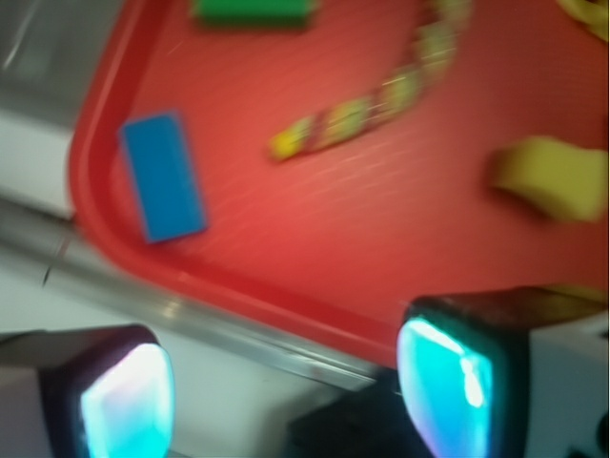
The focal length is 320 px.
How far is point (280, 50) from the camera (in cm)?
18.0
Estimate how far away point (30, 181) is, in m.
0.174
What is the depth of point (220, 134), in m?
0.179
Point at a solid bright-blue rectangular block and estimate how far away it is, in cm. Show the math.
Position in the image: (153, 140)
Opposite edges: (136, 184), (192, 170)
Size in pixels = √((192 - 136)² + (184 - 170)²) = 58 px
Real size ≈ 3.0 cm
Depth = focal length · real size / size in pixels = 320 · 3.0 / 58 = 16.6 cm
